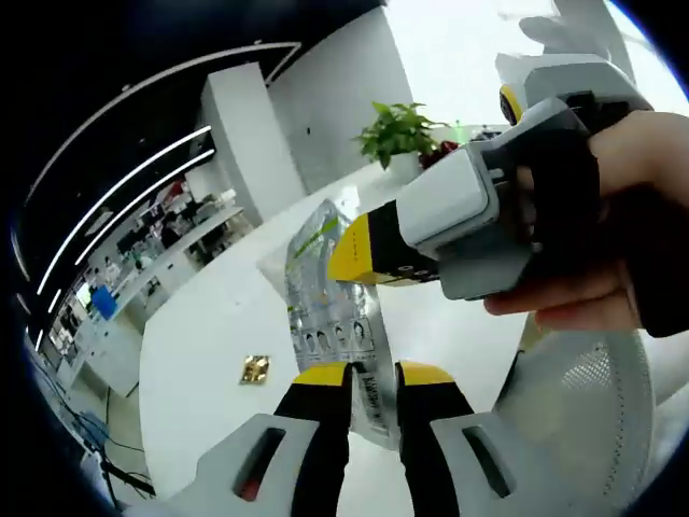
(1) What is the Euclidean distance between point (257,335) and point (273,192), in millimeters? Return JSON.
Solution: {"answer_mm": 2612}
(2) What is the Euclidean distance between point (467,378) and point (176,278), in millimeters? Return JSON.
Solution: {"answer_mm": 2447}
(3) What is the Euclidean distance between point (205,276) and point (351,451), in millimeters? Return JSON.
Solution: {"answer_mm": 932}
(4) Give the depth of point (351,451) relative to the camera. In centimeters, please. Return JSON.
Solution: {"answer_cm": 20.1}
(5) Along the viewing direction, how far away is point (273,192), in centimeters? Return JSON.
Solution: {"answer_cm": 260.7}
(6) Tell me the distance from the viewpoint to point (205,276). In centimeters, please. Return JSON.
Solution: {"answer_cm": 81.0}
